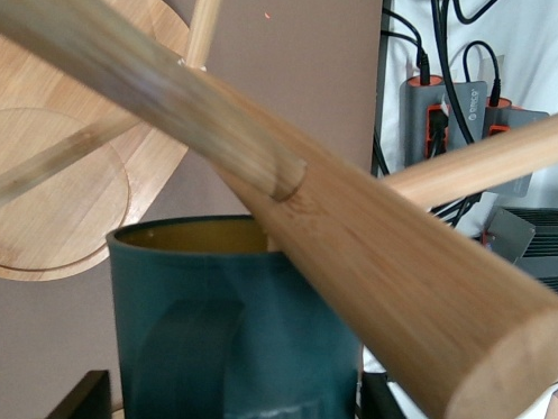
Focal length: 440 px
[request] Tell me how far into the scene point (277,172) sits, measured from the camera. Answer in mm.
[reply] I'd estimate 84mm.
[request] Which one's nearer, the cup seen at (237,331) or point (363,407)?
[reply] The cup seen at (237,331) is closest.
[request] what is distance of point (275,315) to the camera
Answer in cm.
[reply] It's roughly 10.3cm from the lens.
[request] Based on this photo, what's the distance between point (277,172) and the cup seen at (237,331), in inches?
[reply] roughly 1.6in
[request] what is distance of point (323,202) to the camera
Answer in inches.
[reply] Estimated at 3.2in.
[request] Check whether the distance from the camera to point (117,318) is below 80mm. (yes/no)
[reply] no
